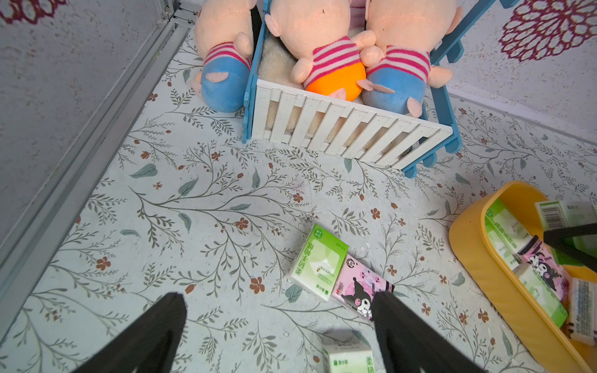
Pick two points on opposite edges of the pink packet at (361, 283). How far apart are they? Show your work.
Physical span ≈ 5.3 cm
Edge pixels: (346, 306), (371, 270)
Span in the image = √((371 - 346)² + (306 - 270)²) = 44 px
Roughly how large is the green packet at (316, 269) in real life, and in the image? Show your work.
Physical span ≈ 7.1 cm
Edge pixels: (306, 290), (334, 236)
Span in the image = √((334 - 306)² + (290 - 236)²) = 61 px
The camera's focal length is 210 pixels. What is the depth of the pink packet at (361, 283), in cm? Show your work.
Distance from the camera = focal length × physical span / span in the image = 210 × 5.3 / 44 = 25.3 cm
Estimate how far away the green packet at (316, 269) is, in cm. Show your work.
Distance from the camera = focal length × physical span / span in the image = 210 × 7.1 / 61 = 24.4 cm
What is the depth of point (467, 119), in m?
0.445
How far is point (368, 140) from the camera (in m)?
0.320
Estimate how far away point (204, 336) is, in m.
0.231
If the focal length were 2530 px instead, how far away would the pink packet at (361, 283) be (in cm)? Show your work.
Distance from the camera = focal length × physical span / span in the image = 2530 × 5.3 / 44 = 304.8 cm
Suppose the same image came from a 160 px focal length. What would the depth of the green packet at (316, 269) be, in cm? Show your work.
Distance from the camera = focal length × physical span / span in the image = 160 × 7.1 / 61 = 18.6 cm
